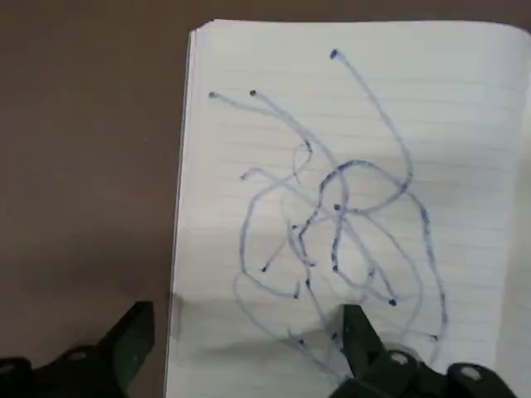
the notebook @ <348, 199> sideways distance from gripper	Right by 4.3 centimetres.
